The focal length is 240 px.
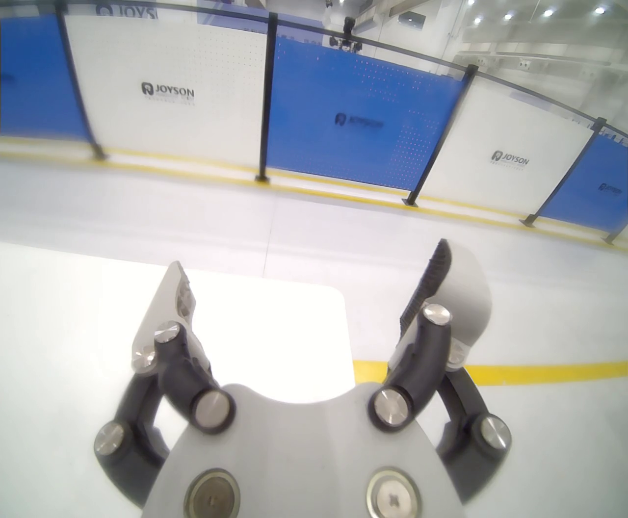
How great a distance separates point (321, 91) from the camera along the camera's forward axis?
5.724 feet

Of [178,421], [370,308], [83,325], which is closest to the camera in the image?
[178,421]

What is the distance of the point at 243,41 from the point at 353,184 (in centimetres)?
136.2

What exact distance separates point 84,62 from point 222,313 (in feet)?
7.96

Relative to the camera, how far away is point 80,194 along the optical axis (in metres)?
1.58

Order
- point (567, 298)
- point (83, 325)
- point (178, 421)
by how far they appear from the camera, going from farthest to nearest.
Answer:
point (567, 298)
point (83, 325)
point (178, 421)

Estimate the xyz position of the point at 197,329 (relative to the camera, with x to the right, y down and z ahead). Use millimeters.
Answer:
(-189, 134, 386)

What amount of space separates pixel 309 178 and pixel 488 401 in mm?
1968

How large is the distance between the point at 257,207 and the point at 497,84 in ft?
6.81

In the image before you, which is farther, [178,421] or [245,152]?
[245,152]

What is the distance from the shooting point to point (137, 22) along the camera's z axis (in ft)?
4.71

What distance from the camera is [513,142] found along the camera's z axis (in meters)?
1.98

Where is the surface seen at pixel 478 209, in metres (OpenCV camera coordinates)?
(1.746, -0.414, 2.414)

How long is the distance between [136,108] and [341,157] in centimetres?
171.4

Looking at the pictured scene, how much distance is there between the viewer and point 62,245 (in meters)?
1.25

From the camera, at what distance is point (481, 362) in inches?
45.58

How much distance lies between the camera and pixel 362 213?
77.32 inches

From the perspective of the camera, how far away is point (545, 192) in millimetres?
2278

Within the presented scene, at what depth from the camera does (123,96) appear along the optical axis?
1.73 meters

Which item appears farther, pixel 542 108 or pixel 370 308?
pixel 542 108

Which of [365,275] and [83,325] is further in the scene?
[365,275]

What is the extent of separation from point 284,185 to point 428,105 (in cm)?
131.4

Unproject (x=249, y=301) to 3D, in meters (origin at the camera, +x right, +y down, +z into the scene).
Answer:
(-0.116, 0.099, 0.440)
